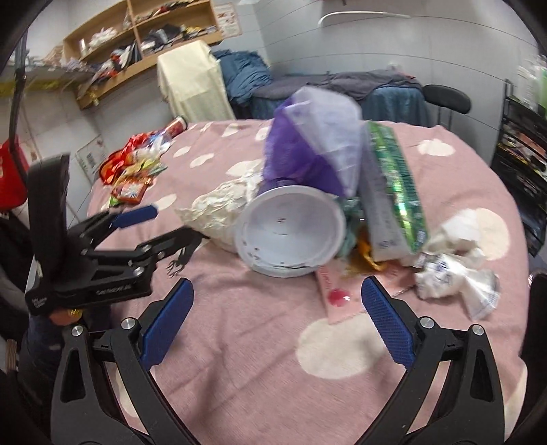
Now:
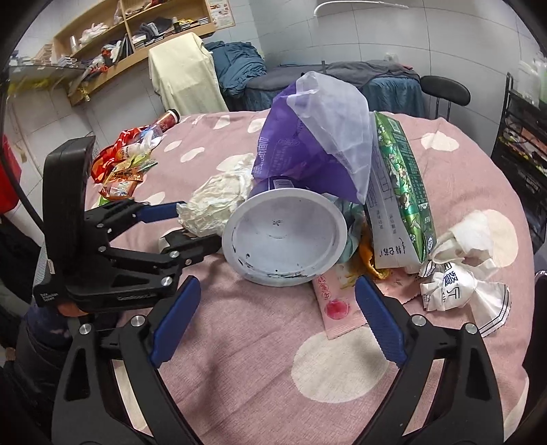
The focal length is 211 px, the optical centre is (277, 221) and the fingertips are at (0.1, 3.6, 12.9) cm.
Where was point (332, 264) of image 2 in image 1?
[333, 255]
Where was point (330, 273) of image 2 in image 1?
[331, 265]
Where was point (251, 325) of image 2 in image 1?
[259, 310]
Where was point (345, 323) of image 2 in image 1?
[345, 310]
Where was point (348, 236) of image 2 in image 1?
[348, 232]
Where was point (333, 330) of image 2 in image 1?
[334, 316]
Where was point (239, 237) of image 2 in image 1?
[248, 232]
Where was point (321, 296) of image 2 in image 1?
[323, 285]
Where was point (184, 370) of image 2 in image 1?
[194, 351]
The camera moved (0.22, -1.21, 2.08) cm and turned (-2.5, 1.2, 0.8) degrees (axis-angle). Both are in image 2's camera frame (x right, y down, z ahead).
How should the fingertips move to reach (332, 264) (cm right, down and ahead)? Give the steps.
Match in image 1: (333, 255)
Lens distortion: small
Without the rotation = (333, 255) rotated by (2.5, -1.2, -0.8) degrees = (328, 245)
Parallax in y = 245 - 264 = -19 px
Pixels from centre = 245 - 221 = 24 px
Depth = (focal length * move down - pixels from centre * move ahead) / parallax = (211 * (-1.21) - 24 * 2.08) / (-19) = (-255.31 - 49.92) / (-19) = -305.23 / (-19) = 16.1 cm
Right of the camera ≈ 4.3 cm
Down from the camera ≈ 3.4 cm
From the fingertips = (right, down, depth) - fingertips = (4.3, 3.4, 16.1) - (0.1, 3.6, 12.9) = (4.2, -0.2, 3.2) cm
Between the fingers? no
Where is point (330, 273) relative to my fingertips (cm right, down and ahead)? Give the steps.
Match in image 1: (331, 265)
Lens distortion: too large to triangulate
Depth ≈ 17.6 cm
Right of the camera ≈ 4.6 cm
Down from the camera ≈ 4.6 cm
From the fingertips = (right, down, depth) - fingertips = (4.6, 4.6, 17.6) - (0.1, 3.6, 12.9) = (4.5, 1.0, 4.7) cm
Between the fingers? no
